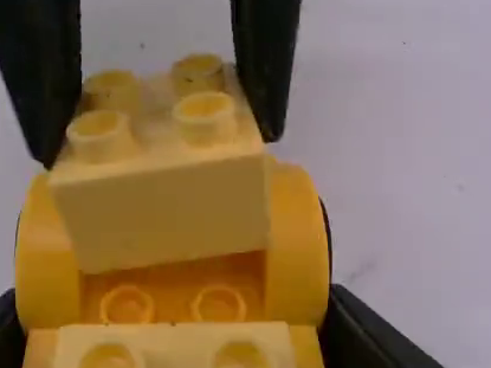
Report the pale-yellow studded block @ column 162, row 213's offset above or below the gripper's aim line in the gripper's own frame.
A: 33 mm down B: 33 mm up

B

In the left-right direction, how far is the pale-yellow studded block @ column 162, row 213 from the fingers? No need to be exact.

3 mm to the left

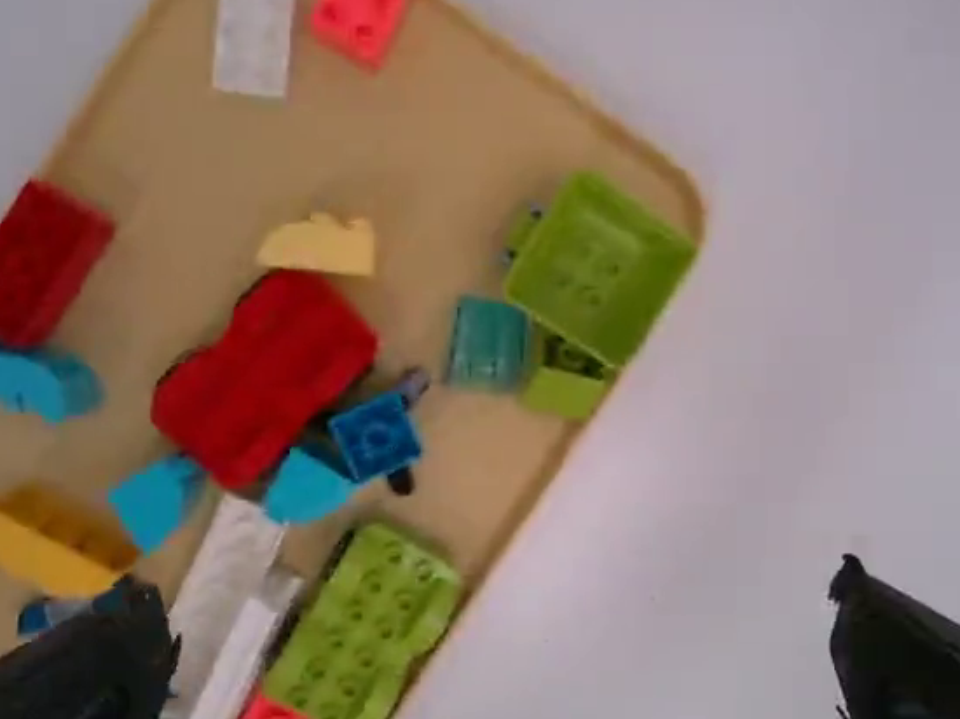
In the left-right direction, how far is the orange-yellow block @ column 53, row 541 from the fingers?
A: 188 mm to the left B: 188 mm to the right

A

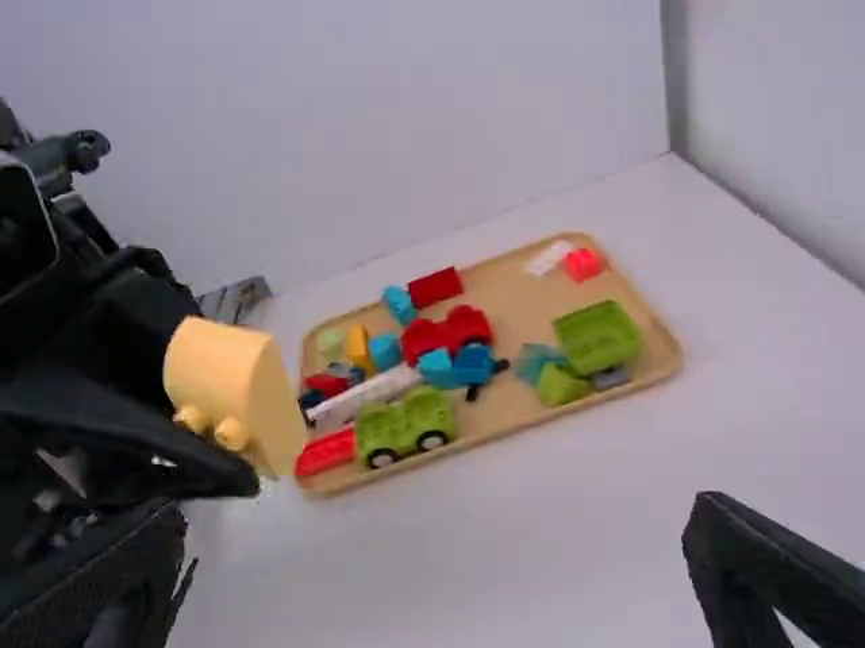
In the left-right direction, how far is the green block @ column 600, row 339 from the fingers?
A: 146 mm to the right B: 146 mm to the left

A

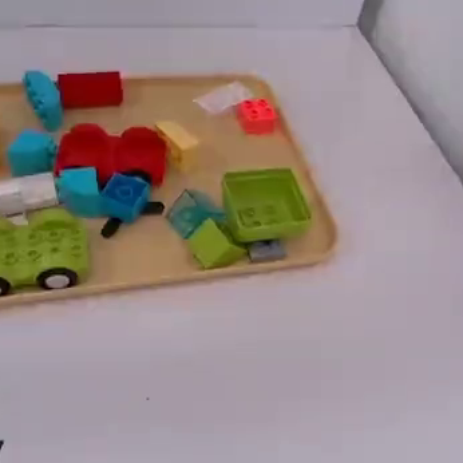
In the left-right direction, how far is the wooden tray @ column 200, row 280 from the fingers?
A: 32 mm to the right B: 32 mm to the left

B

